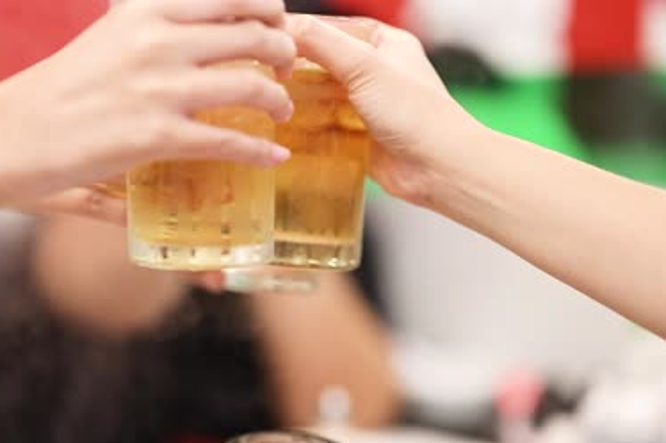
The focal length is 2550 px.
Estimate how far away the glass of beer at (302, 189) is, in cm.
126.5
